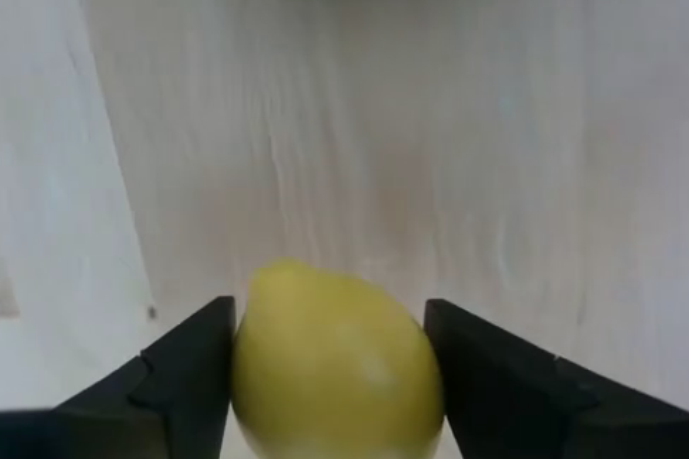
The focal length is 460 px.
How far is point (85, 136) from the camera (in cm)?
13.9
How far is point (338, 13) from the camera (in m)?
0.13
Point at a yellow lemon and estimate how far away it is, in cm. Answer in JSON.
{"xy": [336, 383], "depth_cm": 8.5}
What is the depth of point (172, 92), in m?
0.14
